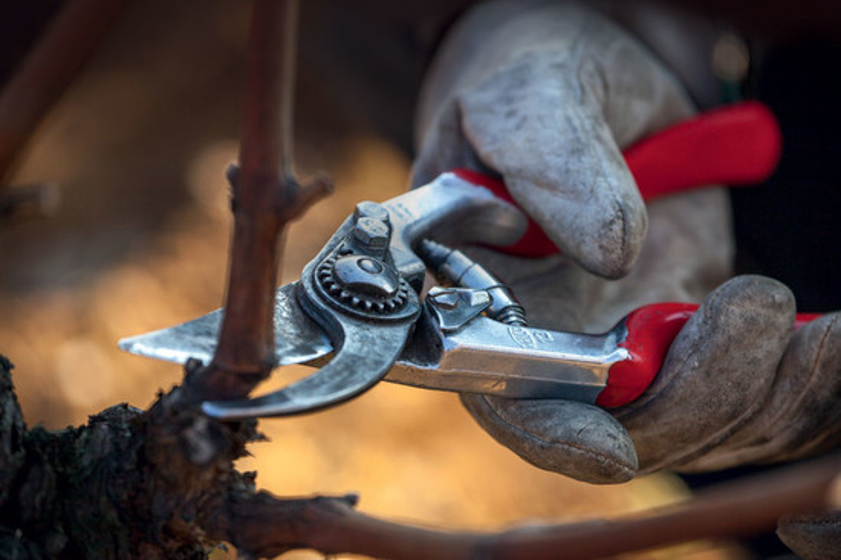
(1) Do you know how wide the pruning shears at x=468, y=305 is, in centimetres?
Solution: roughly 6.3 cm
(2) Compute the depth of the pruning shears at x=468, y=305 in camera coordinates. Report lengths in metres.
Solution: Approximately 0.363 m.
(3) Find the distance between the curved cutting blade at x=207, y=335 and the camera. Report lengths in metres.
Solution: Close to 0.321 m.
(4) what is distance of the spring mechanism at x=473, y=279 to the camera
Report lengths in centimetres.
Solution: Approximately 38.2 cm.
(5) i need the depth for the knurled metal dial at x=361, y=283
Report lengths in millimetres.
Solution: It's about 350 mm away.
